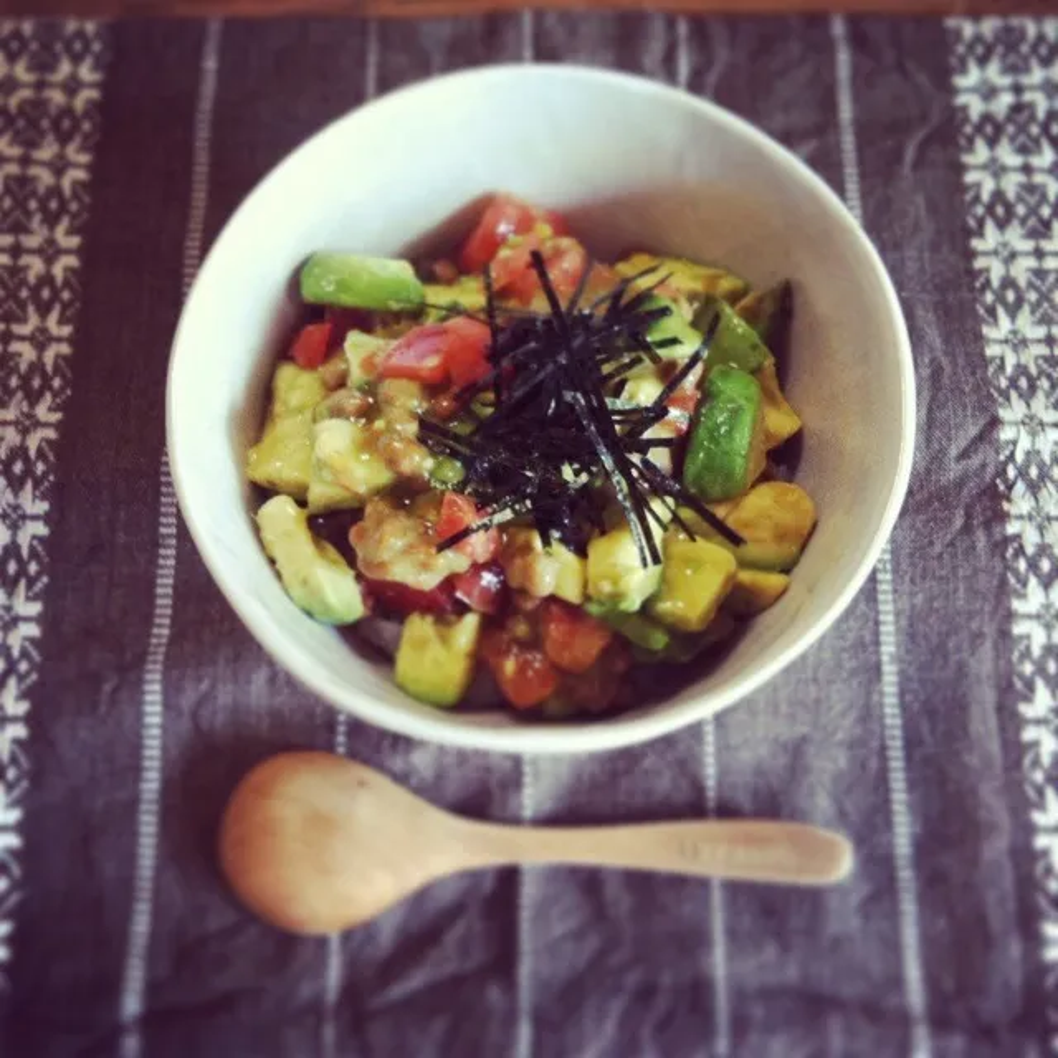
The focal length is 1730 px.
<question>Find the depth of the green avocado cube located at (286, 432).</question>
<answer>The depth is 14.4 in.</answer>
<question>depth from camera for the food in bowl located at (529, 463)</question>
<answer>14.0 in from the camera.</answer>
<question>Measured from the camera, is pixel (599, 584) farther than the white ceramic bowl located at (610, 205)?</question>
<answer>No</answer>
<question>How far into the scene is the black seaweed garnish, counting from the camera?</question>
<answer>That's 14.2 in.</answer>
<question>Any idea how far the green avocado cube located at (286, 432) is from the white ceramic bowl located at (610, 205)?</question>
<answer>~3.8 in</answer>
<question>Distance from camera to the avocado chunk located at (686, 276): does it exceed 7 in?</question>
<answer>Yes</answer>
